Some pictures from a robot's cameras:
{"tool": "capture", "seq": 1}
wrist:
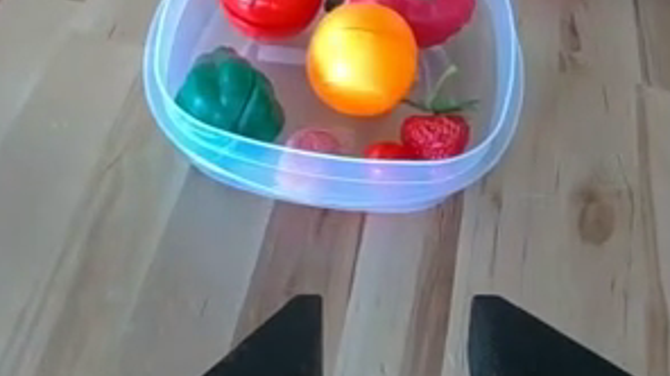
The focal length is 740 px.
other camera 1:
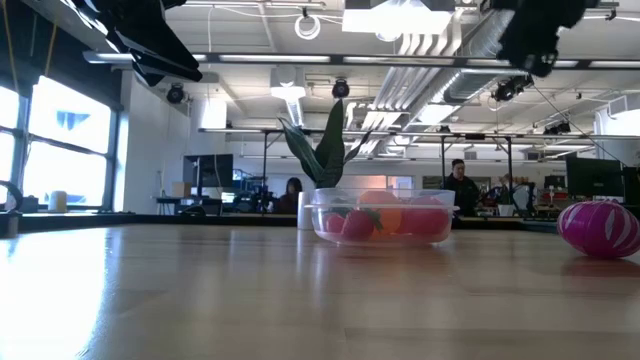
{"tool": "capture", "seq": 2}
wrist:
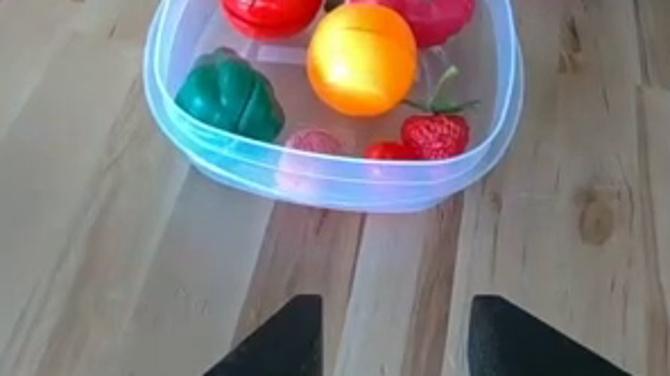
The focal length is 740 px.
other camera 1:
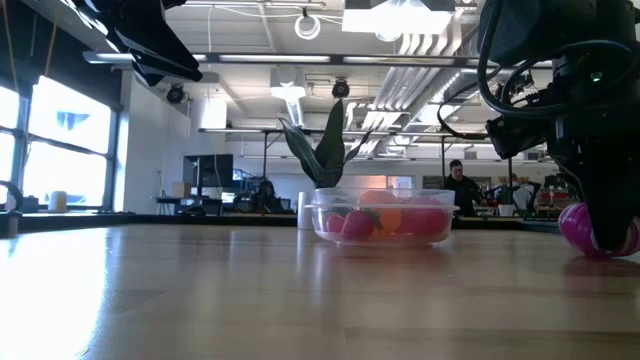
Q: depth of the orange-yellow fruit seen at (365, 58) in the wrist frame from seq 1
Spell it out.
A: thirty-three centimetres
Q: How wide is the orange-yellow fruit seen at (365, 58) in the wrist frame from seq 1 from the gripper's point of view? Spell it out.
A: five centimetres
